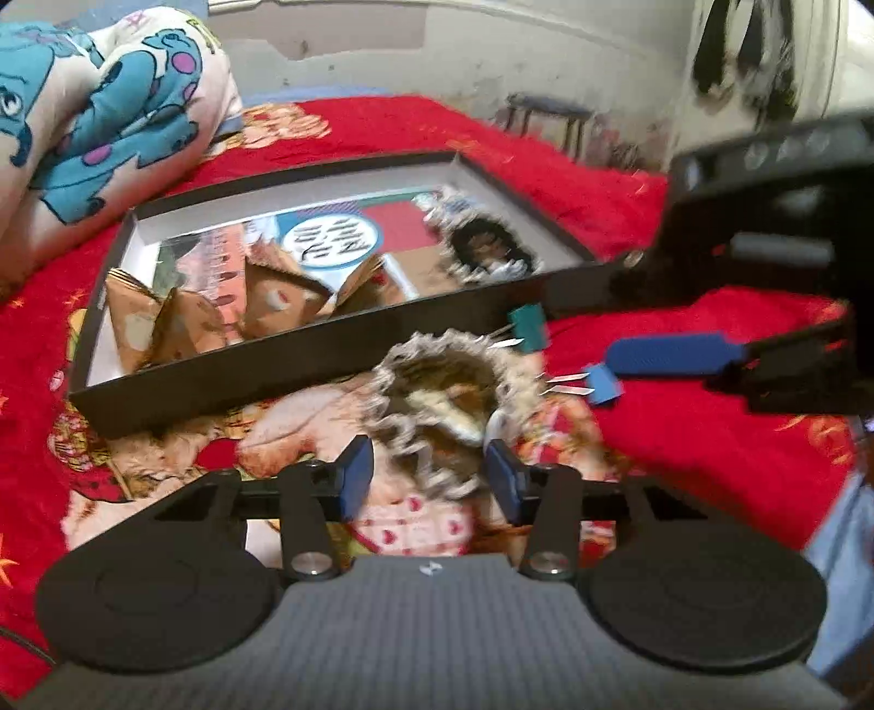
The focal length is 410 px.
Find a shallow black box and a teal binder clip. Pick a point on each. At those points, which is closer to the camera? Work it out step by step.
Shallow black box: pixel (305, 349), depth: about 18.8 cm
Teal binder clip: pixel (527, 326), depth: about 22.9 cm
Depths: 18.8 < 22.9
Closer: shallow black box
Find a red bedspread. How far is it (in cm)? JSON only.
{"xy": [683, 436], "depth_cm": 18.4}
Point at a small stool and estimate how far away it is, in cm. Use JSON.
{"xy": [547, 109], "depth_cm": 111.4}
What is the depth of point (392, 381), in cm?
19.0
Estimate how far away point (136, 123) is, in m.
0.30
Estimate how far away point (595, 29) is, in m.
1.41
